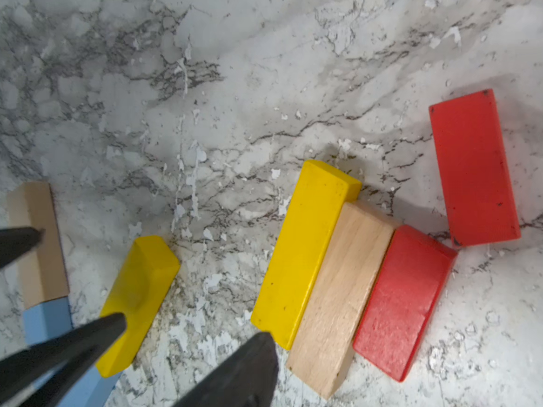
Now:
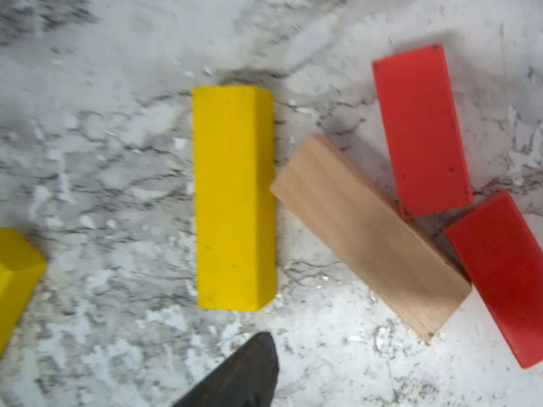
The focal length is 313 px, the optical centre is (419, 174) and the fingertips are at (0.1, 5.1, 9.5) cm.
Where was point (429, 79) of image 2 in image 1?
[479, 121]
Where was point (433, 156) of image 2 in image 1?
[482, 191]
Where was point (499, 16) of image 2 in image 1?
out of view
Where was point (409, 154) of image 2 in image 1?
[460, 189]
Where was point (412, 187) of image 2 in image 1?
[462, 218]
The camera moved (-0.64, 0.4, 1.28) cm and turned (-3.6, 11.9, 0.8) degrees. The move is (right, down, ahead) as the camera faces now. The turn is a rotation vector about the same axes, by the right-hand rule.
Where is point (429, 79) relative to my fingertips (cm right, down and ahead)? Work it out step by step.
In image 1: (479, 121)
Lens distortion: small, but non-square pixels can throw off triangulation
Depth by eye ≈ 12.3 cm
Right of the camera ≈ 0.4 cm
Down from the camera ≈ -3.5 cm
Offset = (right, down, depth) - fingertips = (0.4, -3.5, 12.3) - (0.1, 5.1, 9.5) = (0.3, -8.6, 2.8) cm
Between the fingers? no
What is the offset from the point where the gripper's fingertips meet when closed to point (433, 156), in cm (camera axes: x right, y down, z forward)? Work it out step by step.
In image 1: (482, 191)
Lens distortion: small
With the camera's turn undone = (482, 191) rotated by (3.6, -11.9, -0.8) degrees = (416, 171)
Parallax in x = 416 - 433 = -17 px
Pixels from centre = 416 - 419 = -3 px
Depth = (focal length * move right - pixels from centre * move ahead) / parallax = (313 * (-0.64) - (-3) * 1.28) / (-17) = (-200.32 - (-3.84)) / (-17) = -196.48 / (-17) = 11.6 cm
Right of the camera = (x - centre x) * depth / focal length = (433 - 419) * 11.6 / 313 = 0.5 cm
Down from the camera = (y - centre y) * depth / focal length = (156 - 174) * 11.6 / 313 = -0.7 cm
Offset = (right, down, depth) - fingertips = (0.5, -0.7, 11.6) - (0.1, 5.1, 9.5) = (0.4, -5.8, 2.1) cm
Between the fingers? no
